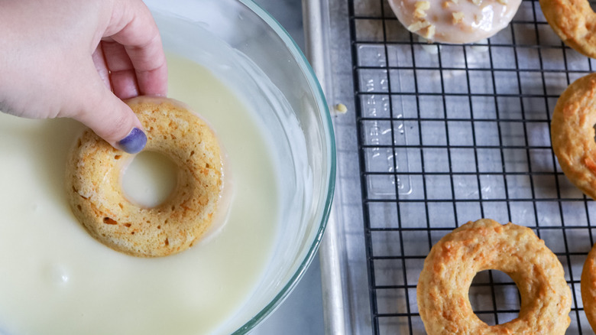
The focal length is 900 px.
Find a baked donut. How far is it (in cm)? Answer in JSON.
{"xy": [131, 216], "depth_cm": 42.9}
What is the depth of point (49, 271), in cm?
42.6
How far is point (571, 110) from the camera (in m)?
0.499
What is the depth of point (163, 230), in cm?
42.9
